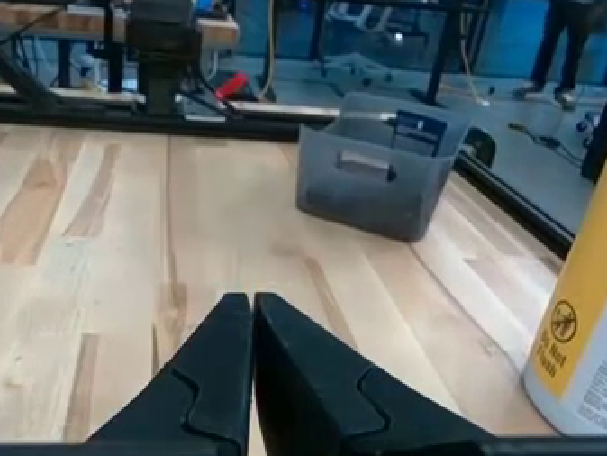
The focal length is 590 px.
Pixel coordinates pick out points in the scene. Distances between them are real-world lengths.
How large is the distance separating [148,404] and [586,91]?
5.201 meters

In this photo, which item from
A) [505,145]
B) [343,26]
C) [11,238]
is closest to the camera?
[11,238]

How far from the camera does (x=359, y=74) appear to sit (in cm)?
500.2

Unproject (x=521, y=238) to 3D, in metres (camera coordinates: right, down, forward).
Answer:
(0.201, 0.010, 0.595)

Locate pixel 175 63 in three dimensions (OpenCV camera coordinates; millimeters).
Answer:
(-159, -203, 710)

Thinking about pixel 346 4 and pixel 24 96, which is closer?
pixel 24 96

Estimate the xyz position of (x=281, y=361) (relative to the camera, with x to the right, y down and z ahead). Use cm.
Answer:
(-0.3, 1.9, 8.4)

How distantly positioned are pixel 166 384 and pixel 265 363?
2.6 centimetres

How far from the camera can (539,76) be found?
485.9cm

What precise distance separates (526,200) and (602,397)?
0.353m

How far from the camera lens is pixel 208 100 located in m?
0.772

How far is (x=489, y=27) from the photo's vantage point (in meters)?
5.027

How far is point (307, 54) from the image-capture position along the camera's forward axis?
4675 mm

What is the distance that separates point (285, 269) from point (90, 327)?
6.50 inches

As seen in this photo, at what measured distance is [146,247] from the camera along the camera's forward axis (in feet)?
1.502

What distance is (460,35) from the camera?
4.986 m

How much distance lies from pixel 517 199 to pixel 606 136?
11.982ft

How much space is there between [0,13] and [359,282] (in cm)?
155.8

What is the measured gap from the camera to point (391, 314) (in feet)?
1.420

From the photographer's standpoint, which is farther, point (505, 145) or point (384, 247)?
point (505, 145)

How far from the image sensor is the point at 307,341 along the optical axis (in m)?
0.085

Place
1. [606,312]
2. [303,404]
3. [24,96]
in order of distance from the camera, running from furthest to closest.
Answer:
[24,96] > [606,312] > [303,404]

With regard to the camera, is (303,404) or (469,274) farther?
(469,274)
